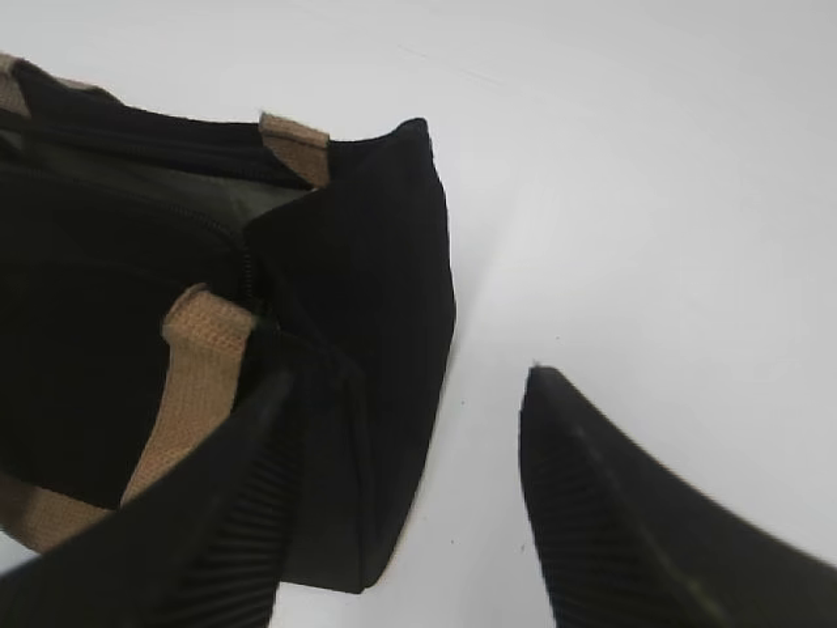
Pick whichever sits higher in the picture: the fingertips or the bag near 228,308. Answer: the bag near 228,308
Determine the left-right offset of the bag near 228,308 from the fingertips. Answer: 5.3 centimetres left
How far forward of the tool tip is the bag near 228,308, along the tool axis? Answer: 7.0 centimetres
